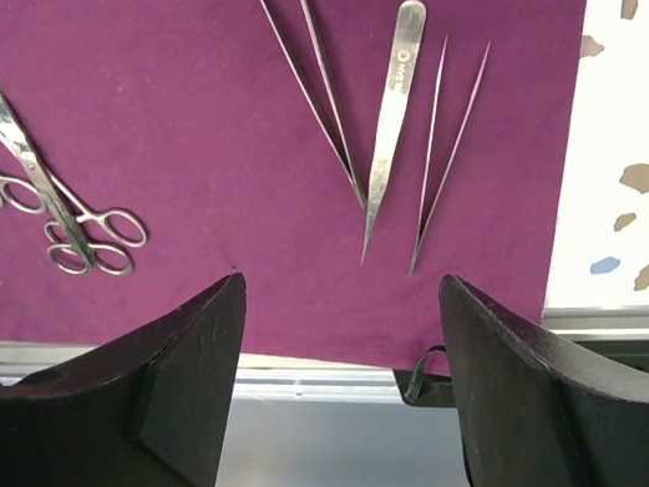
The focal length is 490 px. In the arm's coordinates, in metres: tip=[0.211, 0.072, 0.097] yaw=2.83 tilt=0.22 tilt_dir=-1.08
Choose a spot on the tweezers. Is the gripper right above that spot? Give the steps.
Tweezers: at (338, 145)
Spot straight below the gripper: (374, 136)
Offset right in the picture ~ -0.016 m
Offset up in the picture ~ -0.008 m
Picture right, in the arm's axes = (cos(yaw), sin(yaw)) = (cos(2.83), sin(2.83)) = (-0.952, 0.307)
Picture up, in the arm's axes = (-sin(yaw), cos(yaw)) = (-0.307, -0.952)
Move = offset right * picture right + offset up * picture up = -0.016 * (-0.952, 0.307) + (-0.008) * (-0.307, -0.952) = (0.018, 0.003) m
New position = tip + move = (0.211, 0.072) + (0.018, 0.003) = (0.229, 0.075) m
Length of the move = sqrt(0.018**2 + 0.003**2) = 0.018 m
Lined up (within 0.02 m)? 0.018 < 0.02, so yes
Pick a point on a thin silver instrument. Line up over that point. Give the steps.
Thin silver instrument: at (412, 14)
Spot straight below the gripper: (374, 136)
Offset right in the picture ~ 0.013 m
Offset up in the picture ~ 0.051 m
Picture right, in the arm's axes = (cos(yaw), sin(yaw)) = (cos(2.83), sin(2.83)) = (-0.952, 0.307)
Picture up, in the arm's axes = (-sin(yaw), cos(yaw)) = (-0.307, -0.952)
Move = offset right * picture right + offset up * picture up = 0.013 * (-0.952, 0.307) + 0.051 * (-0.307, -0.952) = (-0.028, -0.045) m
New position = tip + move = (0.211, 0.072) + (-0.028, -0.045) = (0.183, 0.027) m
Length of the move = sqrt((-0.028)**2 + (-0.045)**2) = 0.053 m
Already lined up (within 0.02 m)? 0.053 >= 0.02, so no
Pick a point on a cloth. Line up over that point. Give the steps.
Cloth: at (121, 33)
Spot straight below the gripper: (374, 136)
Offset right in the picture ~ -0.106 m
Offset up in the picture ~ 0.038 m
Picture right, in the arm's axes = (cos(yaw), sin(yaw)) = (cos(2.83), sin(2.83)) = (-0.952, 0.307)
Picture up, in the arm's axes = (-sin(yaw), cos(yaw)) = (-0.307, -0.952)
Move = offset right * picture right + offset up * picture up = -0.106 * (-0.952, 0.307) + 0.038 * (-0.307, -0.952) = (0.089, -0.069) m
New position = tip + move = (0.211, 0.072) + (0.089, -0.069) = (0.300, 0.003) m
Length of the move = sqrt(0.089**2 + (-0.069)**2) = 0.113 m
Already lined up (within 0.02 m)? 0.113 >= 0.02, so no
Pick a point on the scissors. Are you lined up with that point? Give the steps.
Scissors: at (60, 250)
Spot straight below the gripper: (374, 136)
Offset right in the picture ~ -0.198 m
Offset up in the picture ~ -0.106 m
Picture right, in the arm's axes = (cos(yaw), sin(yaw)) = (cos(2.83), sin(2.83)) = (-0.952, 0.307)
Picture up, in the arm's axes = (-sin(yaw), cos(yaw)) = (-0.307, -0.952)
Move = offset right * picture right + offset up * picture up = -0.198 * (-0.952, 0.307) + (-0.106) * (-0.307, -0.952) = (0.221, 0.040) m
New position = tip + move = (0.211, 0.072) + (0.221, 0.040) = (0.432, 0.112) m
Length of the move = sqrt(0.221**2 + 0.040**2) = 0.225 m
Lined up (within 0.02 m)? 0.225 >= 0.02, so no
